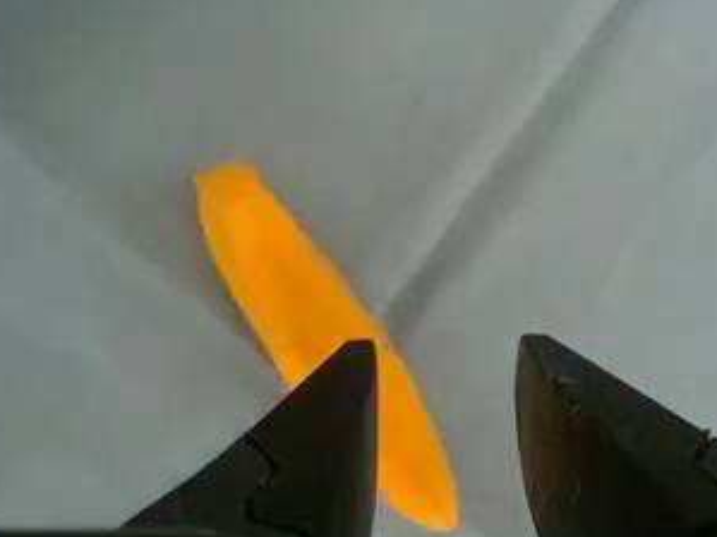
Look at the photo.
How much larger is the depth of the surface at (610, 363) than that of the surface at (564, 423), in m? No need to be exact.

0.07 metres

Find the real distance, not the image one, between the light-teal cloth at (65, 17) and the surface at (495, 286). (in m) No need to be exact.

0.09 metres

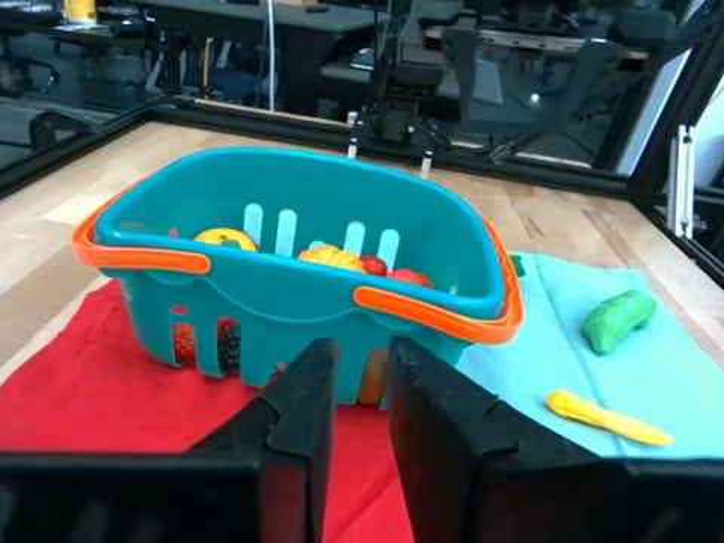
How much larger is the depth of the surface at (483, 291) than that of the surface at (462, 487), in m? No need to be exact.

0.21 metres

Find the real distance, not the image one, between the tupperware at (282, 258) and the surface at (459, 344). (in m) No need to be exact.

0.10 metres

